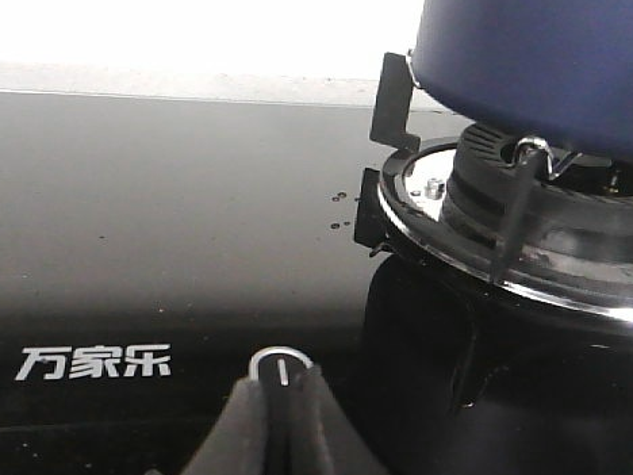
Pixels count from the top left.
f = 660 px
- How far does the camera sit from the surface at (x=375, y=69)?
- about 22.2 inches
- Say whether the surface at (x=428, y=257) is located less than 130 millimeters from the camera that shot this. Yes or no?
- no
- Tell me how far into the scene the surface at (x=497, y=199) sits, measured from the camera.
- about 11.2 inches
